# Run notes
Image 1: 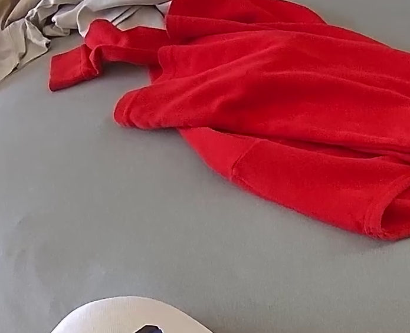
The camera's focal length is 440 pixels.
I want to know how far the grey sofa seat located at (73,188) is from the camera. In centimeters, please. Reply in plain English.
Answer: Somewhere near 37 cm.
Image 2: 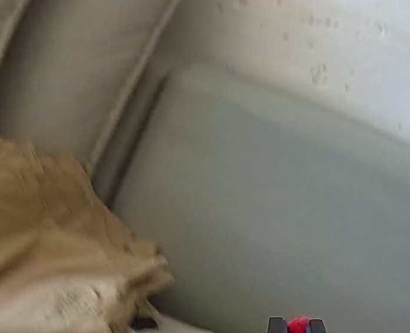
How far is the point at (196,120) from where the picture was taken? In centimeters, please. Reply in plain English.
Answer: 54 cm or so.
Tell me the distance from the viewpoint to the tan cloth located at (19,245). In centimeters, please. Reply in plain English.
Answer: Its depth is about 39 cm.
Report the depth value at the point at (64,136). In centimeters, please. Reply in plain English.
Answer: The depth is 47 cm.
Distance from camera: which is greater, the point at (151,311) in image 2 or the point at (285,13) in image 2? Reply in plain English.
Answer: The point at (285,13) in image 2 is more distant.
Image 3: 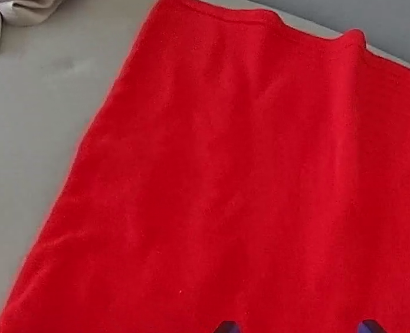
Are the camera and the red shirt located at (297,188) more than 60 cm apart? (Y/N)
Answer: N
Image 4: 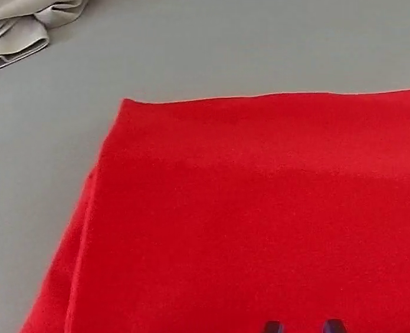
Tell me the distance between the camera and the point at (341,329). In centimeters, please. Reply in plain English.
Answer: I'd say 12 cm.
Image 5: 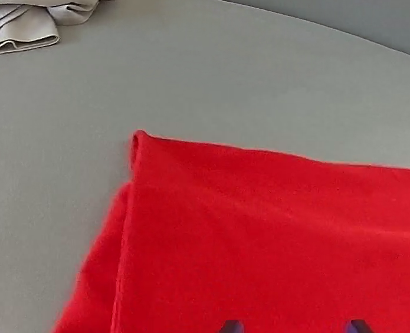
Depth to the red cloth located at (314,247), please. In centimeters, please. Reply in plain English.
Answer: 30 cm from the camera.
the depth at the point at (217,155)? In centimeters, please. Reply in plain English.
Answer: Around 36 cm.
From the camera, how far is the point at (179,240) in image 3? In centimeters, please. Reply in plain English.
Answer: The point at (179,240) in image 3 sits about 26 cm away.
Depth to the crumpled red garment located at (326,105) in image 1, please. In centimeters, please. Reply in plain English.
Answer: Estimated at 38 cm.
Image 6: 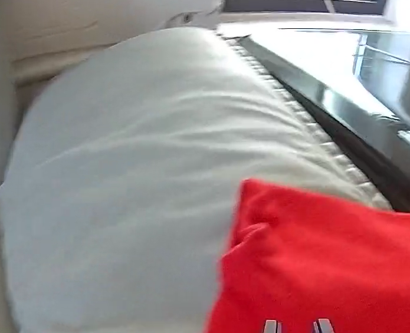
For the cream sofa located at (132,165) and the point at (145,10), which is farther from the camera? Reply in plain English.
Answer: The point at (145,10) is the farther one.
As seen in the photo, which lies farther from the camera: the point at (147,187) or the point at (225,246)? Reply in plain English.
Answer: That's the point at (147,187).
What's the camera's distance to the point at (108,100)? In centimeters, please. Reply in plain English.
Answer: It's about 45 cm away.
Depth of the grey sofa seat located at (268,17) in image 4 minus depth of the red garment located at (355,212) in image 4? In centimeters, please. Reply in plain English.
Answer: Roughly 19 cm.
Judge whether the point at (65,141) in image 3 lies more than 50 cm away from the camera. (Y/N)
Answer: N
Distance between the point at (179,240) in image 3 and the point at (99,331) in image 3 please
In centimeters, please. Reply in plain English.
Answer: roughly 7 cm
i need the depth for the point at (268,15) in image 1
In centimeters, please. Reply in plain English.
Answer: Maybe 51 cm.
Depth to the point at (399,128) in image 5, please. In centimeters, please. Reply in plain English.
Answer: 47 cm.
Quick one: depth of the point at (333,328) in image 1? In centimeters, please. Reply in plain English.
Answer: About 25 cm from the camera.
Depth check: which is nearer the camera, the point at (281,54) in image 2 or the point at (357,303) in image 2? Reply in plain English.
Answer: The point at (357,303) in image 2 is in front.
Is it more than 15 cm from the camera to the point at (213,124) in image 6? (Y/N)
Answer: Y
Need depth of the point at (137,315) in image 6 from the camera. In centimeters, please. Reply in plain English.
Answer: It's roughly 25 cm from the lens.
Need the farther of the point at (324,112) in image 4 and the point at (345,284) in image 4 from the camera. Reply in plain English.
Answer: The point at (324,112) in image 4, I'd say.
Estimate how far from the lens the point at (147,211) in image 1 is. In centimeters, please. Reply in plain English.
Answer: It's roughly 34 cm from the lens.
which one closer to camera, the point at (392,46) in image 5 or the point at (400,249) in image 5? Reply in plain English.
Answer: The point at (400,249) in image 5 is closer to the camera.
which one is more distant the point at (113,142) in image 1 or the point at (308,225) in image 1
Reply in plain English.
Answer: the point at (113,142) in image 1
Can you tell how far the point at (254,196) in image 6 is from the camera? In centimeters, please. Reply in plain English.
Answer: It's roughly 26 cm from the lens.
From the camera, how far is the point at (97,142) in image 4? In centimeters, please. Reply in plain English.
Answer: 31 cm, roughly.
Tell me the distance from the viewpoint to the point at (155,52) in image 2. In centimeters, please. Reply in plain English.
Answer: Around 56 cm.
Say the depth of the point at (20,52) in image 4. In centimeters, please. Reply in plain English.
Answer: Close to 44 cm.
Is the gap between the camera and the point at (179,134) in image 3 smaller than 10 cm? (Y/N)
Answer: N
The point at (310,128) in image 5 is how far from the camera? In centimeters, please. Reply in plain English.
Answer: Estimated at 43 cm.
